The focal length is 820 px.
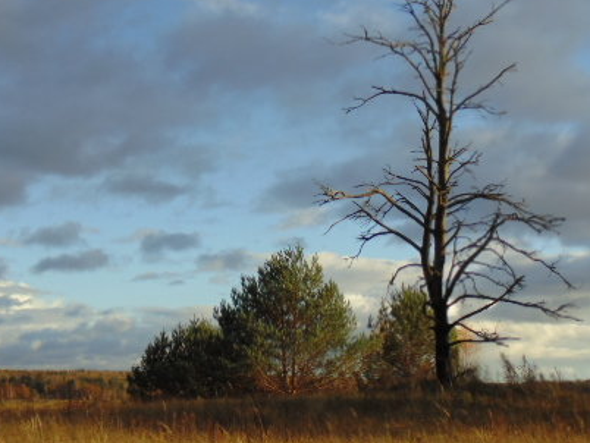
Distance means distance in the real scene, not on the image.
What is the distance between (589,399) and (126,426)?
10.3 metres

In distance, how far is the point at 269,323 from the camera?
2768cm

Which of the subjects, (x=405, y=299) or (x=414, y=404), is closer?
(x=414, y=404)

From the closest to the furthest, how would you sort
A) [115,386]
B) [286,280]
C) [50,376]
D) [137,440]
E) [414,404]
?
[137,440] < [414,404] < [286,280] < [115,386] < [50,376]

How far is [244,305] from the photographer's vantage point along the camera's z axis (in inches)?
1111

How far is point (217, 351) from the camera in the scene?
2901 centimetres

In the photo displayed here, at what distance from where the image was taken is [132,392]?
100 ft

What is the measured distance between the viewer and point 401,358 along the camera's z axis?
106ft

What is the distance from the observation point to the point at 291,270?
91.2 feet

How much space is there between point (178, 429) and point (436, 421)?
4881mm

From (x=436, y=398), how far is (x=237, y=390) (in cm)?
1031

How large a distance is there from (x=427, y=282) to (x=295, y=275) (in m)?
7.55

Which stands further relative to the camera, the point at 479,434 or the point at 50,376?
the point at 50,376

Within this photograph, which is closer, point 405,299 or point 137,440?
point 137,440

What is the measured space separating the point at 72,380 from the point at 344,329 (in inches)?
1381

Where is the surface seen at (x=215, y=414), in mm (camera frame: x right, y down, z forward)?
(-1761, 4227, 18245)

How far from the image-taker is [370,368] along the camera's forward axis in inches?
1169

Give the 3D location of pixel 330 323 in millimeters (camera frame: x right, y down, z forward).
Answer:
(1193, 3412, 27864)

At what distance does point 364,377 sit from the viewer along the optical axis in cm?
2904

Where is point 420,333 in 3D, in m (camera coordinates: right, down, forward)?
(4.86, 4.35, 32.48)

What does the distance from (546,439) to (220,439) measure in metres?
4.93

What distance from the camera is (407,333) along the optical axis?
1276 inches

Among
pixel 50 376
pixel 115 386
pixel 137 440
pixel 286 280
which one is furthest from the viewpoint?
pixel 50 376
